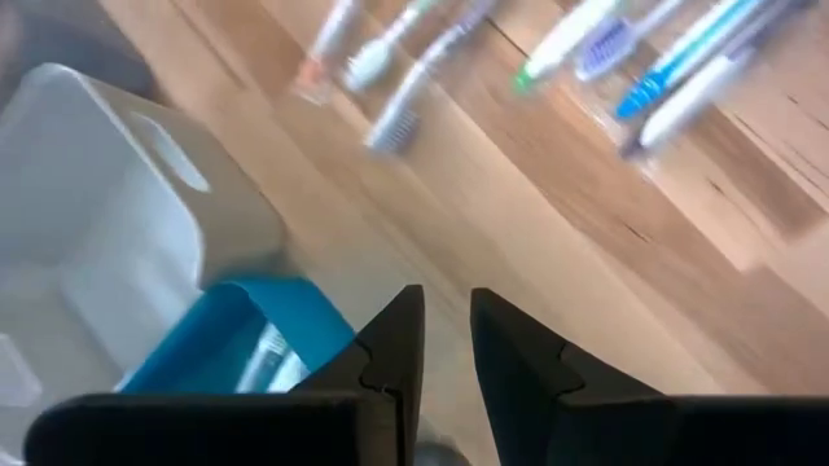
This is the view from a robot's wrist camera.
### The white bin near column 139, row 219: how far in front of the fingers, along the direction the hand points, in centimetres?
19.3 centimetres

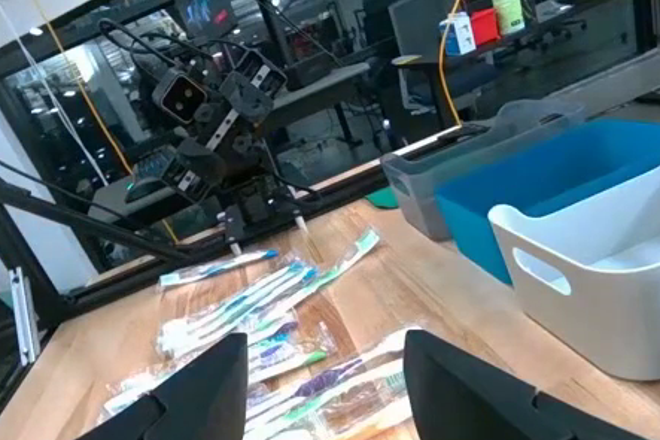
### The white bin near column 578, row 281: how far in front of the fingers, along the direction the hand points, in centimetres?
15.2 centimetres

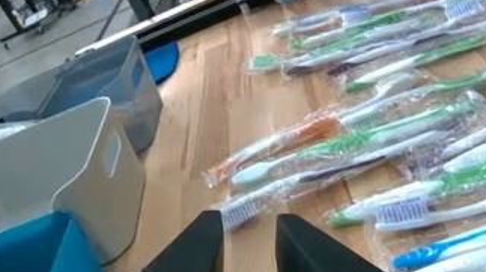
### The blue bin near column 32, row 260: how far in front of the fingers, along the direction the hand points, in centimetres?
21.7 centimetres

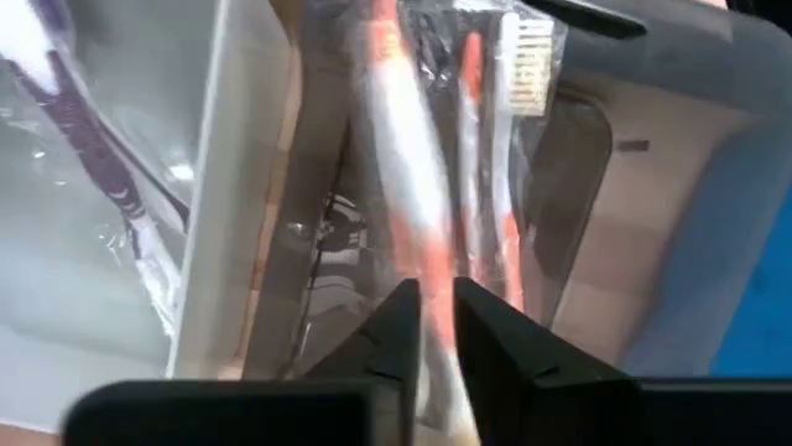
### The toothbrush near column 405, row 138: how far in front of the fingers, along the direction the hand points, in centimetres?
2.6 centimetres

